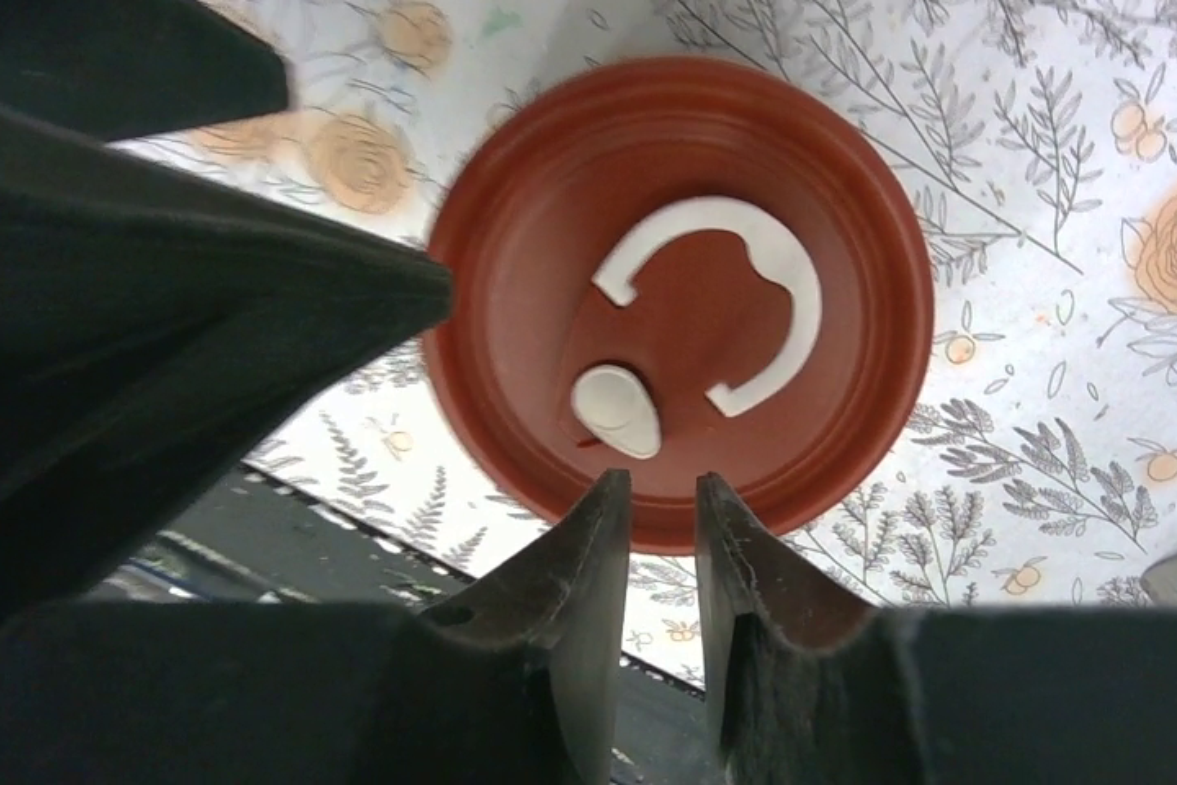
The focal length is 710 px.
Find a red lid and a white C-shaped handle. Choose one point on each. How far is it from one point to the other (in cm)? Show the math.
Red lid: at (661, 131), depth ≈ 14.0 cm
White C-shaped handle: at (782, 260), depth ≈ 14.8 cm
Gap in the image plane ≈ 3.5 cm
Depth gap = 14.8 - 14.0 = 0.8 cm
Straight-line distance = √(gap in the image plane² + depth gap²) = √(3.5² + 0.8²) = 3.6 cm
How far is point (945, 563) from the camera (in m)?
0.260
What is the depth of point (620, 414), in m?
0.160
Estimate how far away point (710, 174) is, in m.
0.142
